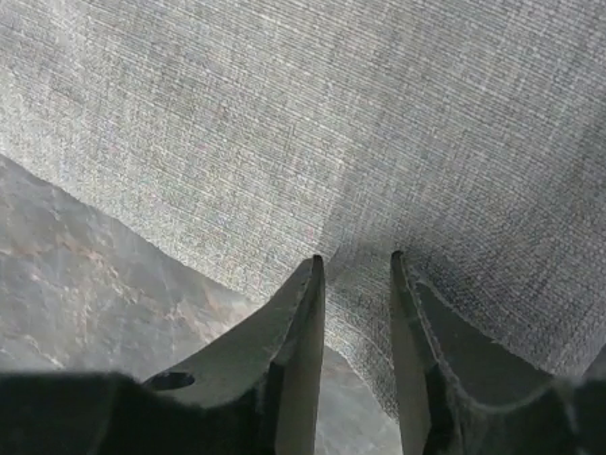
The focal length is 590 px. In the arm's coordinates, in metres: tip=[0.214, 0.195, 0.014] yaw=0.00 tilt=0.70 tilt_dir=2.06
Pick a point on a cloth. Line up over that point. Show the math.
Cloth: pixel (456, 70)
Where the gripper would land: (365, 262)
Gap right in the picture ≈ 0.022 m
Gap up in the picture ≈ 0.050 m
Picture right, in the arm's axes = (cos(yaw), sin(yaw)) = (cos(0.00), sin(0.00)) = (1.000, 0.000)
Picture up, in the arm's axes = (-sin(yaw), cos(yaw)) = (0.000, 1.000)
Move = gap right · picture right + gap up · picture up = 0.022 · (1.000, 0.000) + 0.050 · (0.000, 1.000) = (0.022, 0.050) m
New position = tip + move = (0.214, 0.195) + (0.022, 0.050) = (0.236, 0.245) m
Distance to move = √(0.022² + 0.050²) = 0.055 m
Lined up before the move (within 0.02 m)? 0.055 ≥ 0.02, so no
